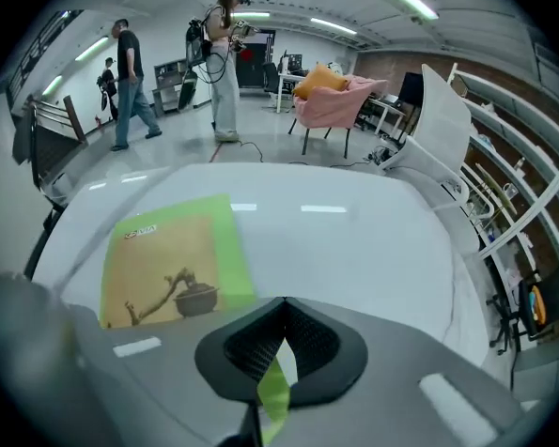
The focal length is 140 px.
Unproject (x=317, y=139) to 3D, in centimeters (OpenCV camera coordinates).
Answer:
(46.6, -106.6, 160.5)

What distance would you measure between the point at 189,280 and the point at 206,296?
0.075 ft

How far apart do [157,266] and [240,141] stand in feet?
5.15

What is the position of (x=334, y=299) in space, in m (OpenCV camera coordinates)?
(0.059, 0.082, 0.135)

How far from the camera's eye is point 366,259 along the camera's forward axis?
168mm

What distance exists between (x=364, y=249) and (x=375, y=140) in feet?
10.25

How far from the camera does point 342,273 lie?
15.3cm

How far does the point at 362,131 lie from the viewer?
2409 millimetres

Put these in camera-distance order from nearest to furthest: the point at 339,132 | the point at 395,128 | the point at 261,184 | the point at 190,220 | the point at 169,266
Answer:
the point at 169,266 → the point at 190,220 → the point at 261,184 → the point at 339,132 → the point at 395,128

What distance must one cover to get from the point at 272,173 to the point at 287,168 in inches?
1.42

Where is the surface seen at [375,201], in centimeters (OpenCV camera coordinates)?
(19.0, -4.5, 24.7)

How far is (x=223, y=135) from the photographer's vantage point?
1240 millimetres

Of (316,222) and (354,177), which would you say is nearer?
(316,222)

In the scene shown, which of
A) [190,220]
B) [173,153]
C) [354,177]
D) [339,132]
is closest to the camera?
[190,220]

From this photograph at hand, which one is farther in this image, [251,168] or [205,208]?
[251,168]

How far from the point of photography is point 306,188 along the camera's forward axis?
242mm

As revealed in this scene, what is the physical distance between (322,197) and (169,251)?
8.93 inches

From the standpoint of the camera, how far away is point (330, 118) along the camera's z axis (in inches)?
41.73

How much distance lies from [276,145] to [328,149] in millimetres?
580

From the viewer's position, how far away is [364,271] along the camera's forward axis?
15.7cm

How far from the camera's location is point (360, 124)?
2701mm

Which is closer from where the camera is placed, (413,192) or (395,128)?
(413,192)

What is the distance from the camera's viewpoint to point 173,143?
1.34m
